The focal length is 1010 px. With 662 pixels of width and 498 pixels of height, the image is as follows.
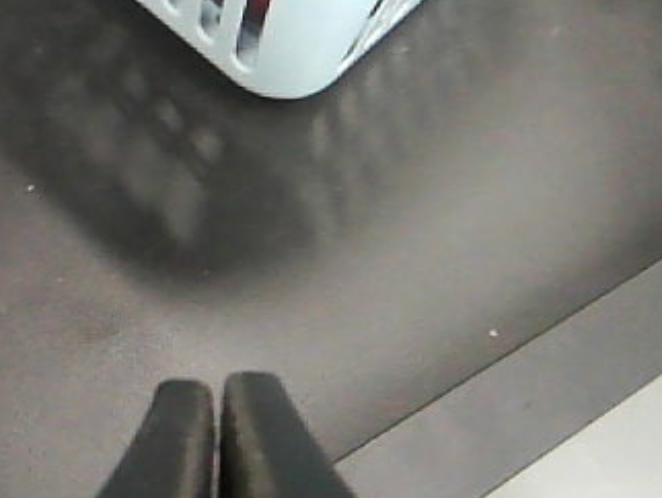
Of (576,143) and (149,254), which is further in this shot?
(576,143)

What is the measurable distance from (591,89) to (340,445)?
17.7 cm

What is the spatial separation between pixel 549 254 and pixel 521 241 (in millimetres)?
10

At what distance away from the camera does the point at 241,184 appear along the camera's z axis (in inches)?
13.50

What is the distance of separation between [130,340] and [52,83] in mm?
100

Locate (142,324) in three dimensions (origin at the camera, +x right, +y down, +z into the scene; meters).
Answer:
(-0.058, 0.024, 0.312)

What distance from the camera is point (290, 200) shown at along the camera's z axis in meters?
0.34

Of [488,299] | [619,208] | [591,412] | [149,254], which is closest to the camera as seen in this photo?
[591,412]

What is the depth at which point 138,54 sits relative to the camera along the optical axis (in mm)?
357

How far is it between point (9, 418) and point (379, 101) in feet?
0.57

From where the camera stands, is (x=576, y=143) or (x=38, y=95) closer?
(x=38, y=95)

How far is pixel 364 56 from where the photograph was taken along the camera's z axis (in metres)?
0.38

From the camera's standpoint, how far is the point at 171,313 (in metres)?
0.32

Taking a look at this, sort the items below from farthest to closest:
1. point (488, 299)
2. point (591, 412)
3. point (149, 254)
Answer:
point (488, 299), point (149, 254), point (591, 412)

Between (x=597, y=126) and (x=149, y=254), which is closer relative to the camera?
(x=149, y=254)

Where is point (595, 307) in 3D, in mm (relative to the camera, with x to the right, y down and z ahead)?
(71, 16, 287)

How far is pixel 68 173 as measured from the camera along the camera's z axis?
0.33 meters

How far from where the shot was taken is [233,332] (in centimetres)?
31.8

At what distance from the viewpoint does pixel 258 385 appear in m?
0.11

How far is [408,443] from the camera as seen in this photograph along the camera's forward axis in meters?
0.26

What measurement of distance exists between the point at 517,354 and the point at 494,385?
11mm

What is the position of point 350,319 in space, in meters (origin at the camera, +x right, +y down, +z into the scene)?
(0.006, 0.023, 0.329)

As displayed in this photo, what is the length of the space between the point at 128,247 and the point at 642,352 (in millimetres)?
155
